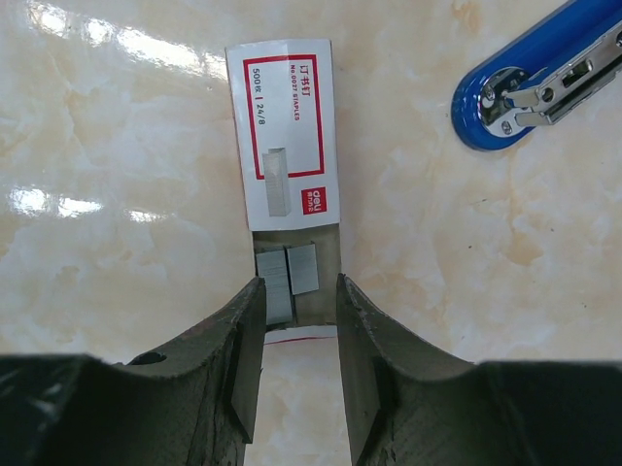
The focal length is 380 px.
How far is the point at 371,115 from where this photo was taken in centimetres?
16.1

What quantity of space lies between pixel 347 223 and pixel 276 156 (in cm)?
4.8

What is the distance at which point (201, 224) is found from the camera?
16.1 cm

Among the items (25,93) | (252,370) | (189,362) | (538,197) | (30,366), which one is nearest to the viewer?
(30,366)

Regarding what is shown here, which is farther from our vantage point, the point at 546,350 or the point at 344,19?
the point at 546,350

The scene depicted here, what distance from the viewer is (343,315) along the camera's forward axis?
4.73 inches

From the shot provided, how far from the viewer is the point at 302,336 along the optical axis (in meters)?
0.17

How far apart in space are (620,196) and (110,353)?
0.26 m

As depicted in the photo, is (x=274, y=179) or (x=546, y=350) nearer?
(x=274, y=179)

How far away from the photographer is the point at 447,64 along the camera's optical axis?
0.16 meters

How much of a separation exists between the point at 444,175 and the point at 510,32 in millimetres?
66

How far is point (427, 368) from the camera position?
0.07 metres

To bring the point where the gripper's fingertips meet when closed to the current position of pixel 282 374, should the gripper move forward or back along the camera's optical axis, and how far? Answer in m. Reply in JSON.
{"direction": "forward", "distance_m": 0.038}

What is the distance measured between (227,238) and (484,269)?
12.7 cm

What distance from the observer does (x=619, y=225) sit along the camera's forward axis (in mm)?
197

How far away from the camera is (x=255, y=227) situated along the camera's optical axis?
15.3 cm

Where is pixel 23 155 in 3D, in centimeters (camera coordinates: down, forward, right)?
(-3.1, 14.3, -10.9)

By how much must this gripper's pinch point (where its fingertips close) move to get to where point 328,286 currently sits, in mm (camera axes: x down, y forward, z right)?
(3, 22, 12)

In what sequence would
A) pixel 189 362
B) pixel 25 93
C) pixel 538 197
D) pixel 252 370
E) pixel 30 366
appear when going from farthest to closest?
pixel 538 197, pixel 25 93, pixel 252 370, pixel 189 362, pixel 30 366

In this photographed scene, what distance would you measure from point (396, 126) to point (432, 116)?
0.057 feet

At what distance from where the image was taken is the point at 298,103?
0.454 feet

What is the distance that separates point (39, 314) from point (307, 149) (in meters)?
0.13

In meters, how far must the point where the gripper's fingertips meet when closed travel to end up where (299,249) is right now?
0.02

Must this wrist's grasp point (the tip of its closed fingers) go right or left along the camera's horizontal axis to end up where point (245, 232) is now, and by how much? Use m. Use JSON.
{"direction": "left", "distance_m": 0.025}

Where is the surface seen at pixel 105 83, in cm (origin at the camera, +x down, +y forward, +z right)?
(-5.7, 14.2, -7.7)

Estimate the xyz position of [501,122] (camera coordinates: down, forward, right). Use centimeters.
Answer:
(-4.8, 16.1, 8.1)

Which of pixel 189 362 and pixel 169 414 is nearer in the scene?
pixel 169 414
